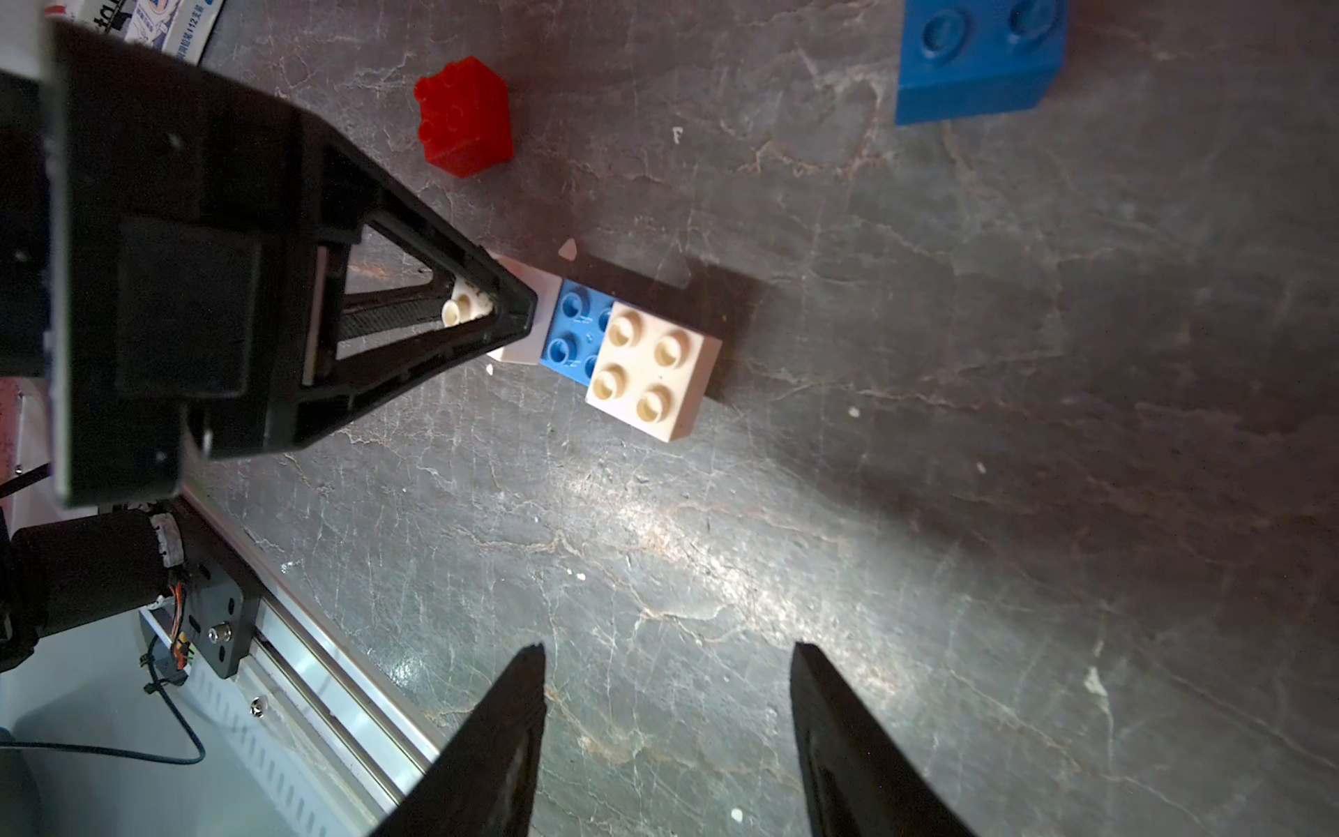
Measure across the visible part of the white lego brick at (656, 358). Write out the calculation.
Real size ~ 3.1 cm
Edges: (631, 425), (670, 322)
Apparent size = sqrt((670 - 631)**2 + (425 - 322)**2) = 110 px
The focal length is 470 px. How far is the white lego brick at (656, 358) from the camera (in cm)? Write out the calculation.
Depth = focal length * real size / apparent size = 470 * 3.1 / 110 = 13.2 cm
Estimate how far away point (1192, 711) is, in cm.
12.5
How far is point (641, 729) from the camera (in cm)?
19.3
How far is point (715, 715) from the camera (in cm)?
18.0
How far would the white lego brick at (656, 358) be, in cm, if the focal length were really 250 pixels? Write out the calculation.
Depth = focal length * real size / apparent size = 250 * 3.1 / 110 = 7.0 cm
